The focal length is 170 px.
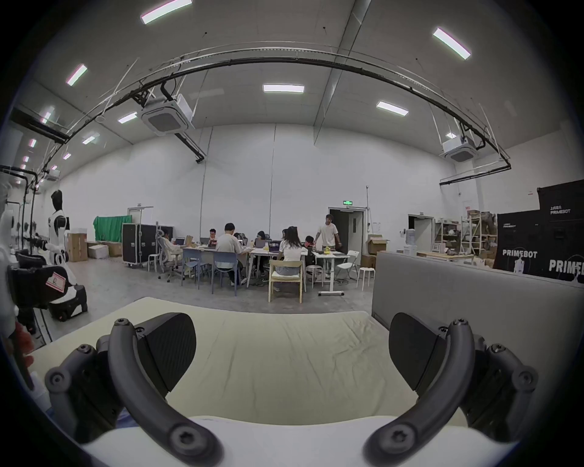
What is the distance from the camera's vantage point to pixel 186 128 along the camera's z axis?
2831 millimetres

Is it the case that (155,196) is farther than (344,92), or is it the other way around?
(155,196)

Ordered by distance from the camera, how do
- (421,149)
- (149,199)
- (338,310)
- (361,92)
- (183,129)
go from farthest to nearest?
(421,149)
(149,199)
(361,92)
(183,129)
(338,310)

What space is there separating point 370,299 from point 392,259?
2220mm

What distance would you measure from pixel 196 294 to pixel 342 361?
2871mm

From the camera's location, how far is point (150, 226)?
422.1 cm

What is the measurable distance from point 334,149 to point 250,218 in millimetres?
4254

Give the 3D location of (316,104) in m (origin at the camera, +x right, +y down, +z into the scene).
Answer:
(0.860, -4.484, 4.868)

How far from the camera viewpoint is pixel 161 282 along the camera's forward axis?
2957 millimetres

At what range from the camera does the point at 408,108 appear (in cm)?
417.3

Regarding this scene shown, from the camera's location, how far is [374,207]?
635.3 cm

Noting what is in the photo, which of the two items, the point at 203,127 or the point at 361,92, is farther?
the point at 203,127

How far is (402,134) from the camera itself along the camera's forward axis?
582.8 cm

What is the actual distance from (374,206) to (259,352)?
6.788 meters

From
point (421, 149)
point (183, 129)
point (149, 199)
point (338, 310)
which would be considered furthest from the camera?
point (421, 149)

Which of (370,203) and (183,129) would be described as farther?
(370,203)

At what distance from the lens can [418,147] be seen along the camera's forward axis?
6.594 meters

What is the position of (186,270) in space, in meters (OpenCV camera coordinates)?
(-2.629, 0.913, 3.764)

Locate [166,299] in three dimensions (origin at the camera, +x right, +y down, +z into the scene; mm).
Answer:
(-2035, 1075, 2213)

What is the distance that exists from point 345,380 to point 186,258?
3.882m

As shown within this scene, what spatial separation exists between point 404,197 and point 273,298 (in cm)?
695.8

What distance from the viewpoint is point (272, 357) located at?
2.392 ft

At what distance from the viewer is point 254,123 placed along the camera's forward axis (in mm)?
6017
